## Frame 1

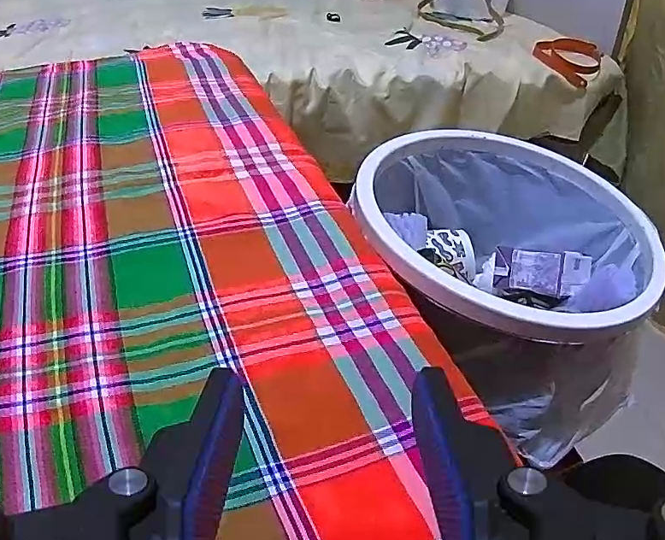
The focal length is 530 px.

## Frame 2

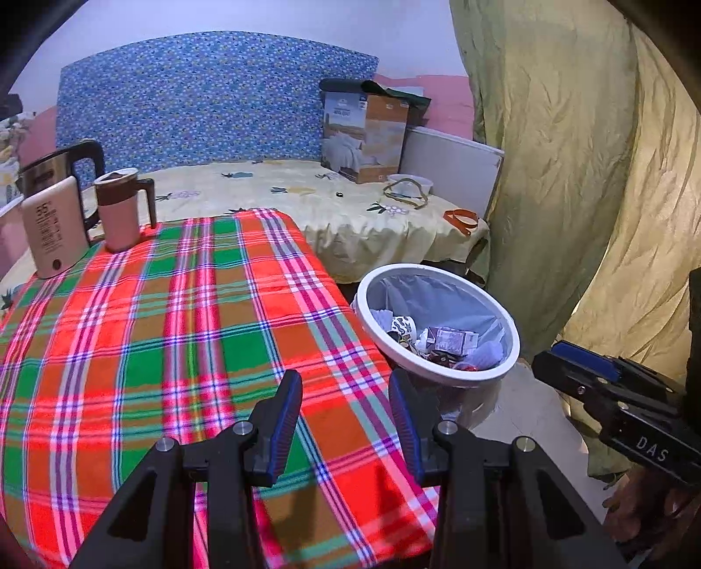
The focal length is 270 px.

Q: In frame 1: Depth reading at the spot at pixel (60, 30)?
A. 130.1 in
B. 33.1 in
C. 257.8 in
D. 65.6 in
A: B
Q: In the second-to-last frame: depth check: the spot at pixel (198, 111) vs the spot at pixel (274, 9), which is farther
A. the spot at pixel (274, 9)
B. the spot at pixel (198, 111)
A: A
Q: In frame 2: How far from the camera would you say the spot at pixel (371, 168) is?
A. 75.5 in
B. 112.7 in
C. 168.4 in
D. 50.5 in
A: D
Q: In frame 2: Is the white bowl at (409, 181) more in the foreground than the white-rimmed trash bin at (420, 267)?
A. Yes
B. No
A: B
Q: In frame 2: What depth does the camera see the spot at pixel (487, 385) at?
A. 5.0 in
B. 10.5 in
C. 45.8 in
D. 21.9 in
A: B
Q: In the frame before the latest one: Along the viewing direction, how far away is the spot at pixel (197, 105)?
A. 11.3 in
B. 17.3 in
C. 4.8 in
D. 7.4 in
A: B
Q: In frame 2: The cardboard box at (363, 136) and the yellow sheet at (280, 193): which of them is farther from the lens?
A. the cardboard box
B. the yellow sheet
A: A
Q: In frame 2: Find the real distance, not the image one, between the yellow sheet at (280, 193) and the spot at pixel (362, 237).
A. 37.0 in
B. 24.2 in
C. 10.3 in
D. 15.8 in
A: D
